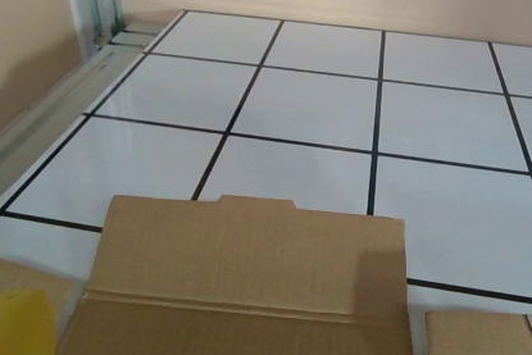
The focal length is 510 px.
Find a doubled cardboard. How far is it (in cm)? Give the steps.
Location: (232, 314)
Opposite edges: (74, 315), (407, 315)
Size in the image = 407 - 74 = 333 px
Actual size ≈ 14.9 cm
Distance from the camera = focal length * actual size / size in the image = 510 * 14.9 / 333 = 22.8 cm
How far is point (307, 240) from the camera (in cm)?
24.5
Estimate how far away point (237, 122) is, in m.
0.355
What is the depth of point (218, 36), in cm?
46.9
